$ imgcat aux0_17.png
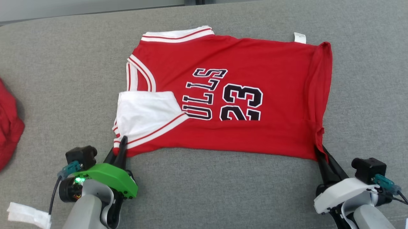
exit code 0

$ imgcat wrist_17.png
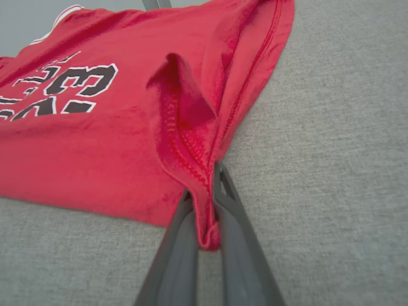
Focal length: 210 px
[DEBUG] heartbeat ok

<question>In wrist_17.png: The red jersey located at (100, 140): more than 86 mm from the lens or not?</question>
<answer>yep</answer>
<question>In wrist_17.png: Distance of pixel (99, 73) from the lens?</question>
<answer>188 mm</answer>
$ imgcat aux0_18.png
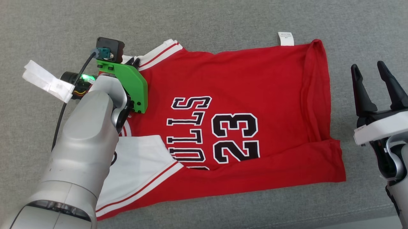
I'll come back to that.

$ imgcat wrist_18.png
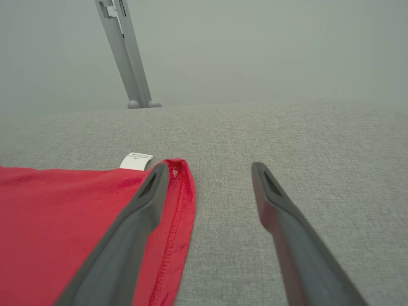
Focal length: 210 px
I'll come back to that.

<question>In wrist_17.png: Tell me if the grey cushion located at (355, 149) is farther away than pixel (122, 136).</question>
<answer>nope</answer>
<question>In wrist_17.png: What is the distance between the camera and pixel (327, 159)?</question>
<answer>100 mm</answer>
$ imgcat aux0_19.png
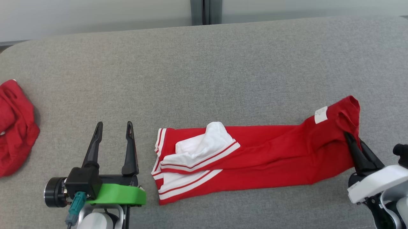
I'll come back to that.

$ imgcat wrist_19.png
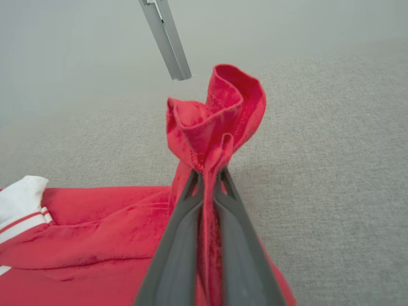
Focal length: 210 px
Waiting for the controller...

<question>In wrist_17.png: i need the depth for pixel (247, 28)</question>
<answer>167 mm</answer>
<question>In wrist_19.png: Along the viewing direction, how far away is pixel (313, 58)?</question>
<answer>333 mm</answer>
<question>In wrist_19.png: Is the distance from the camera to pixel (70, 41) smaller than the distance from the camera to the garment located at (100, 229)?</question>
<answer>nope</answer>
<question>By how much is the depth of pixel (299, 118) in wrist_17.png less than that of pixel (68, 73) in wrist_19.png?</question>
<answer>635 mm</answer>
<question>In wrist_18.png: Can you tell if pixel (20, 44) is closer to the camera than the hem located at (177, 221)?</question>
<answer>nope</answer>
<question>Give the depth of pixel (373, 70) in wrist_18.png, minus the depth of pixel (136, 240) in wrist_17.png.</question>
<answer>448 mm</answer>
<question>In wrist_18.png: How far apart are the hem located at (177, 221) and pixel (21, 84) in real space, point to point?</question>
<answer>775 mm</answer>
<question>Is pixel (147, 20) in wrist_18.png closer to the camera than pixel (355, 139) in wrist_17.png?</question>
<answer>nope</answer>
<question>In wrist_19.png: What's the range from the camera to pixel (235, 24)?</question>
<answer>574 mm</answer>
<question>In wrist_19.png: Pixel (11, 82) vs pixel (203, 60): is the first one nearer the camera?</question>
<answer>nope</answer>
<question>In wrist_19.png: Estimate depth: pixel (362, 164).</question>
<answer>179 mm</answer>
